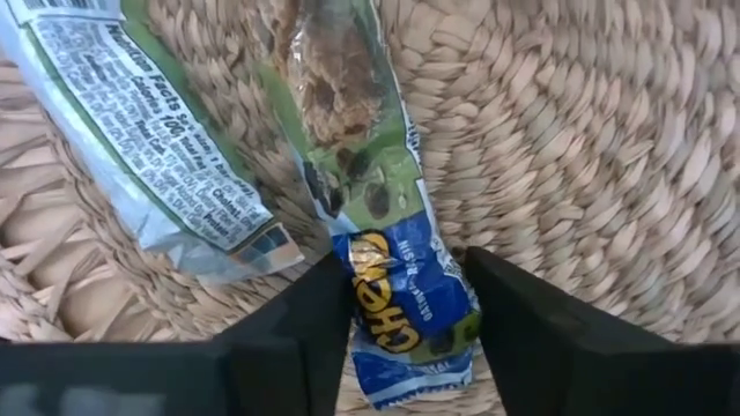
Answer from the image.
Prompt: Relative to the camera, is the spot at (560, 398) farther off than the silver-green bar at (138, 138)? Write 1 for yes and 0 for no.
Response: 0

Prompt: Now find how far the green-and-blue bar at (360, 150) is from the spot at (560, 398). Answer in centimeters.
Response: Best guess: 6.2 centimeters.

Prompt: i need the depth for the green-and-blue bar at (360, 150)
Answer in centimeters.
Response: It's about 8.8 centimeters away.

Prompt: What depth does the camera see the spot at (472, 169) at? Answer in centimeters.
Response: That's 10.6 centimeters.

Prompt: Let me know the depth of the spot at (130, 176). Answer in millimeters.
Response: Roughly 86 millimeters.

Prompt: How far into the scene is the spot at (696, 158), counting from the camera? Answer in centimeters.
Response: It's about 10.0 centimeters away.

